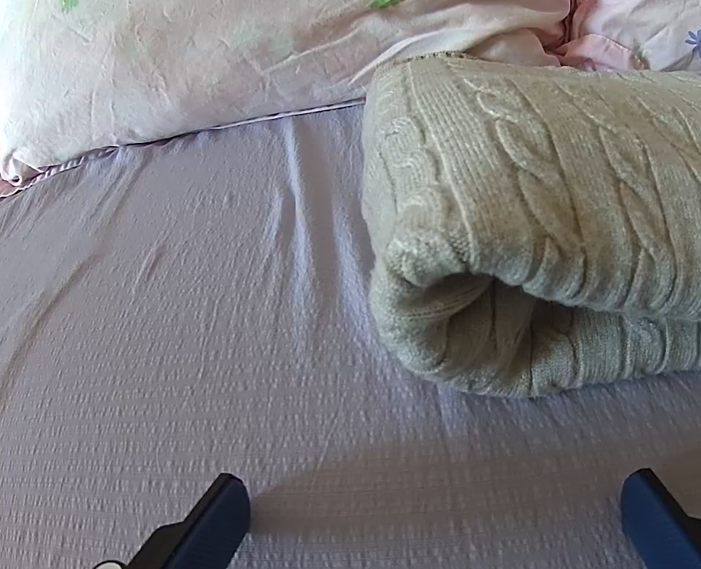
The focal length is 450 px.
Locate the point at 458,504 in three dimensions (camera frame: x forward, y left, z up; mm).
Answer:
(102, -27, -57)

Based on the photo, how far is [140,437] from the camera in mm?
132

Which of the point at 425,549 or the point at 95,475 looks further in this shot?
the point at 95,475

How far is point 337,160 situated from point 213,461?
169 mm

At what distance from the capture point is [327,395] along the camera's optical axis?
0.438ft

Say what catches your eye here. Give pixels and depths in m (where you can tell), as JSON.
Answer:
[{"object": "beige cable-knit sweater", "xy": [620, 231]}, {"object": "lilac bed sheet", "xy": [147, 331], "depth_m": 0.167}]

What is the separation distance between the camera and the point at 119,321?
17.3cm

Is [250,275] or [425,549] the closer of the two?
[425,549]

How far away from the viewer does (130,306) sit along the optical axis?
0.18m

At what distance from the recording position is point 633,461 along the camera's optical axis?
0.10 metres

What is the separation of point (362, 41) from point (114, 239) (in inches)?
7.41

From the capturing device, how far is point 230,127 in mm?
289

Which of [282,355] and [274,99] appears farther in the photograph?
[274,99]

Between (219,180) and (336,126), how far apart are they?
0.08 m

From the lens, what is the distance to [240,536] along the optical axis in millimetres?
99

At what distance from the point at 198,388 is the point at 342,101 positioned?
21.0 cm

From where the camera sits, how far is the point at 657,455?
3.93 inches

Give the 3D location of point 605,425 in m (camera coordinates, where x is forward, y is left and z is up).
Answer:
(0.110, -0.075, -0.040)
